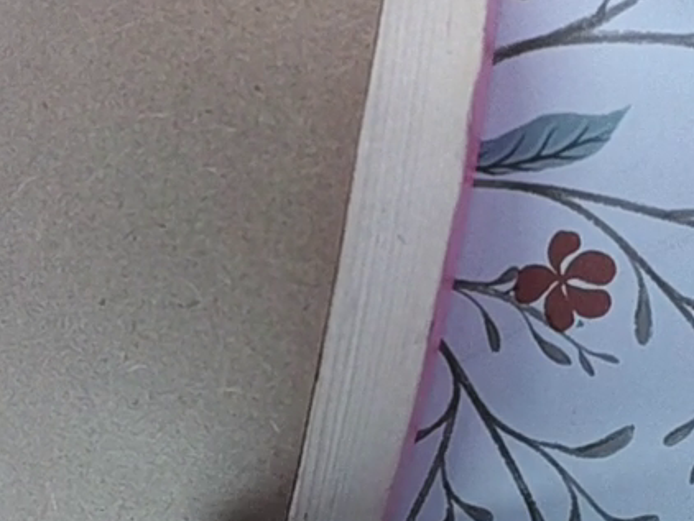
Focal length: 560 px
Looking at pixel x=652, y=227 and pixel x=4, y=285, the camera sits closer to pixel x=652, y=227.
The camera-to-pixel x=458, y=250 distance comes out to 9.0 centimetres.
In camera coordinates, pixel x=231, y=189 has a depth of 9.0 centimetres.
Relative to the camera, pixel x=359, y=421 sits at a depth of 7.7 centimetres.
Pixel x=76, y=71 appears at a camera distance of 9.6 centimetres.
